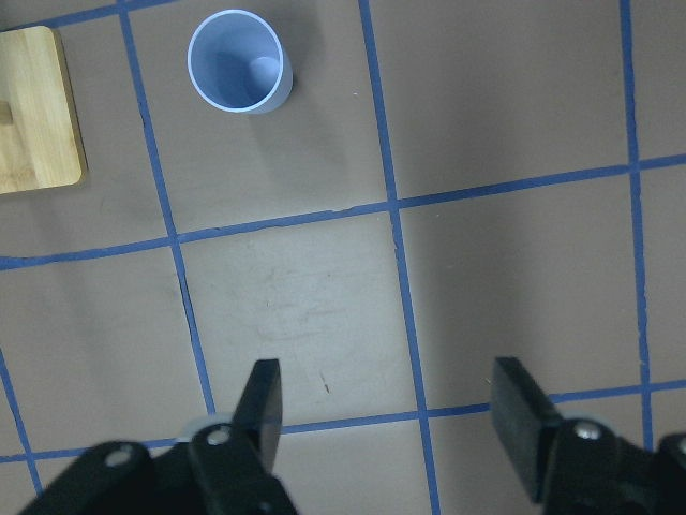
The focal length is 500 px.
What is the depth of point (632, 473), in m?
0.097
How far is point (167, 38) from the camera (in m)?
0.502
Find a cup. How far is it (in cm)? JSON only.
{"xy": [239, 64], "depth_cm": 49.1}
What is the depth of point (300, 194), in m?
0.523
